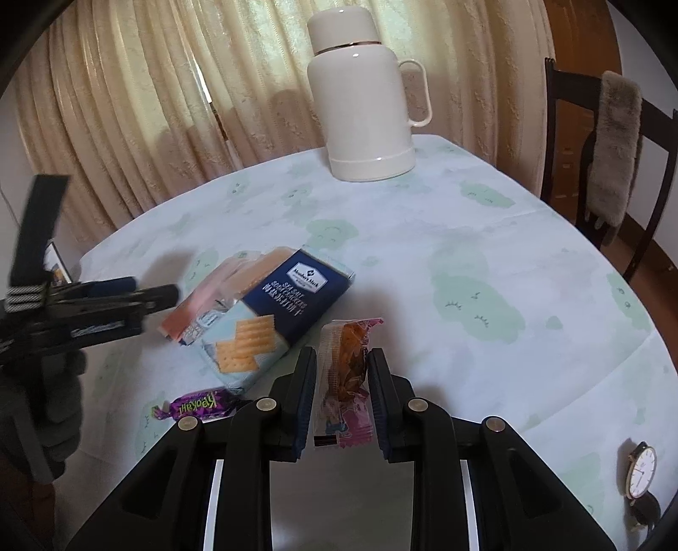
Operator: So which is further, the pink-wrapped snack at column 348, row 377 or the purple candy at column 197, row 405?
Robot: The purple candy
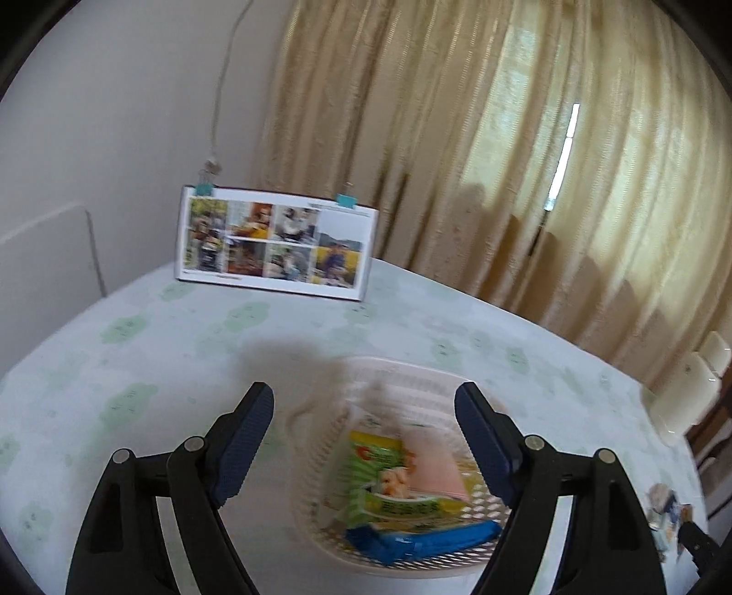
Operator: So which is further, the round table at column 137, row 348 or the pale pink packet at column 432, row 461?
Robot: The round table
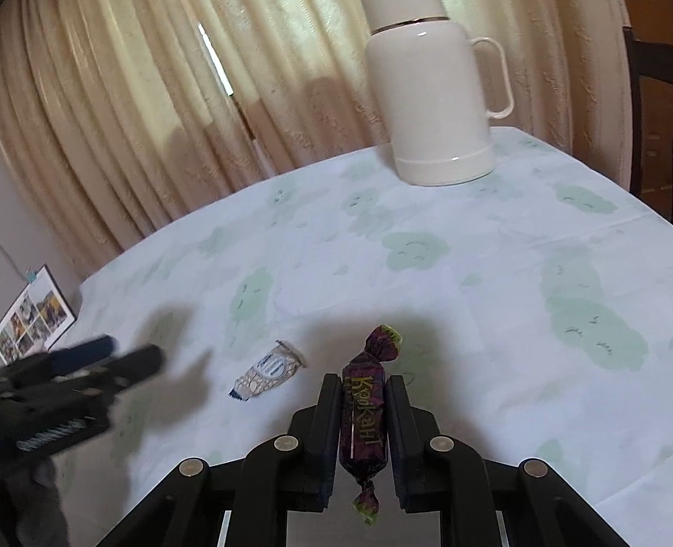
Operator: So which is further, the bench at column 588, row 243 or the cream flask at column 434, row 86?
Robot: The cream flask
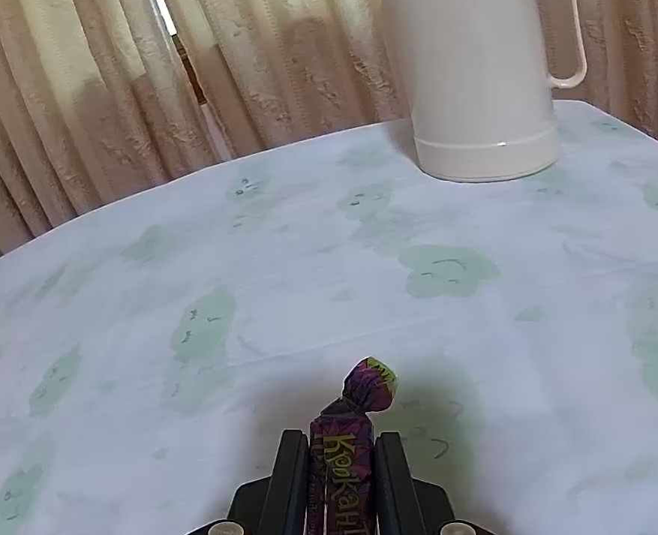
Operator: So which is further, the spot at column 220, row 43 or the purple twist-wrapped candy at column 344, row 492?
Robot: The spot at column 220, row 43
